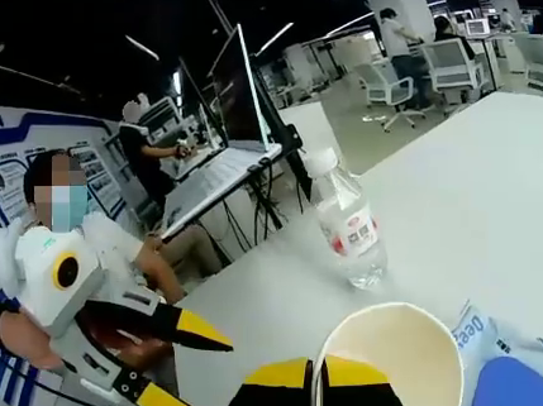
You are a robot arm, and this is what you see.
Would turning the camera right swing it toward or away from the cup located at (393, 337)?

toward

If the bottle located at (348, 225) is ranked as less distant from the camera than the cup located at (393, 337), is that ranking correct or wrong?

wrong

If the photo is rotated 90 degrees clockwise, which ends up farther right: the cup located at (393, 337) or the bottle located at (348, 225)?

the bottle

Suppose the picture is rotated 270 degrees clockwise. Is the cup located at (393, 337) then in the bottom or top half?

top

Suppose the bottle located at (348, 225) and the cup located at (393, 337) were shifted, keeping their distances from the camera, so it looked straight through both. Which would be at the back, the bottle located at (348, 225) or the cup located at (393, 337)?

the bottle

